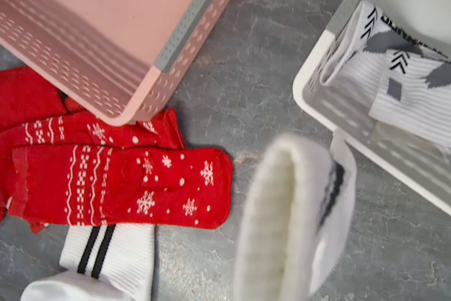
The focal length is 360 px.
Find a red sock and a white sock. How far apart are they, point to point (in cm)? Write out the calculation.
Red sock: at (78, 184), depth: about 38.3 cm
White sock: at (106, 259), depth: about 38.6 cm
Difference in the image plane: about 8.2 cm
Depth difference = 38.6 - 38.3 = 0.3 cm
Distance = sqrt(difference in the image plane^2 + depth difference^2) = sqrt(8.2^2 + 0.3^2) = 8.2 cm
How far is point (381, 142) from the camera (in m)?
0.364
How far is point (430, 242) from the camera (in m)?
0.357
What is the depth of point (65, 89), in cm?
33.0
